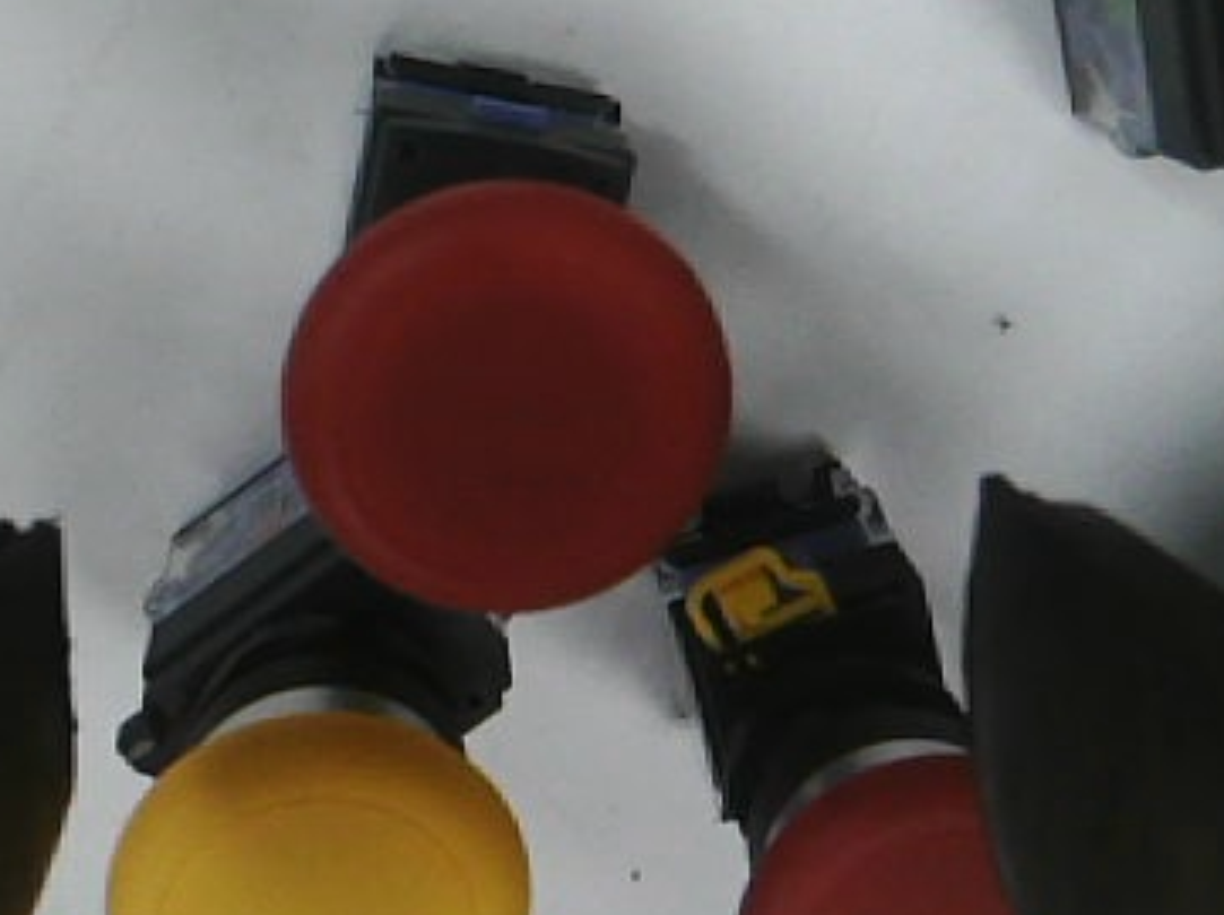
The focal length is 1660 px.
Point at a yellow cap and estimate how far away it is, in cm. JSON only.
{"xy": [320, 872], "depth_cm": 14.9}
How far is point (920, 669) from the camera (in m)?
0.19
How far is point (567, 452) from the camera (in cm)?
14.1
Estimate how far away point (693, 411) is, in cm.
14.1
